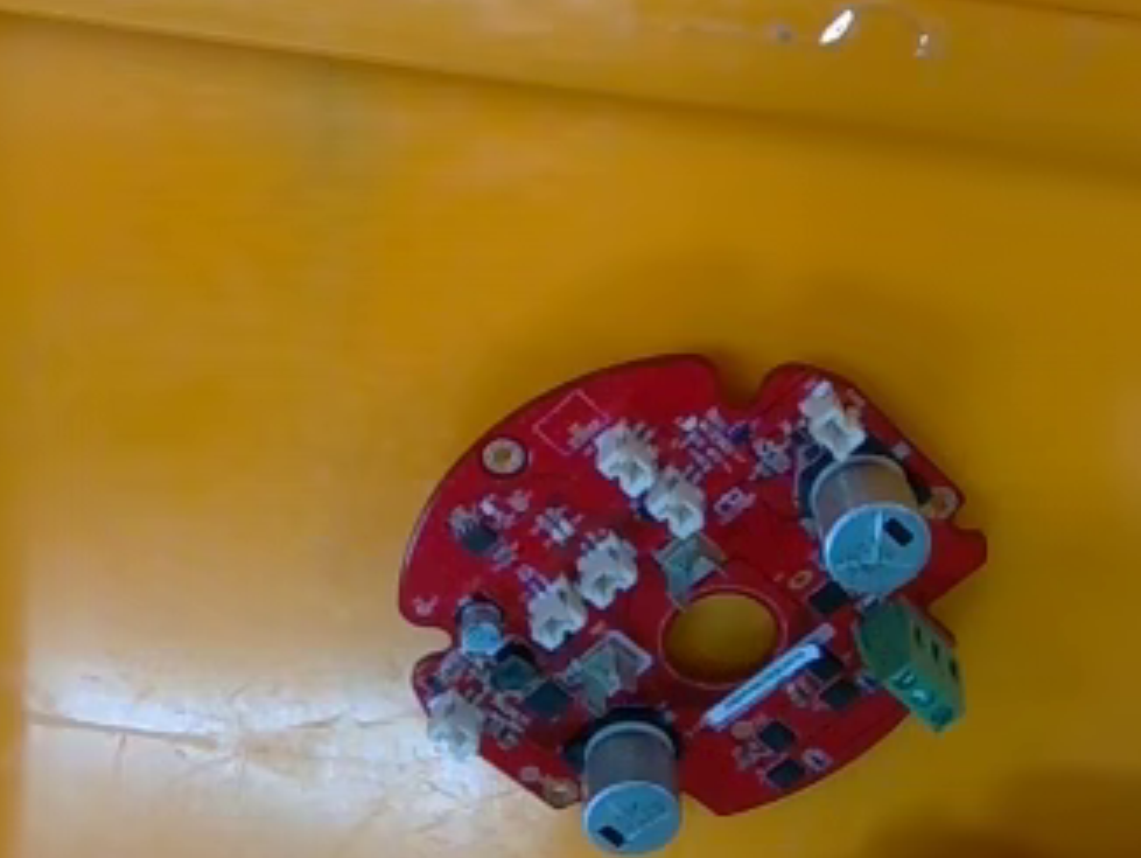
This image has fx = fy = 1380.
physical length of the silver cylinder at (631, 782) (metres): 0.02
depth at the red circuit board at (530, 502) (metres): 0.21
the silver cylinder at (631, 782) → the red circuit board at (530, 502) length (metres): 0.05
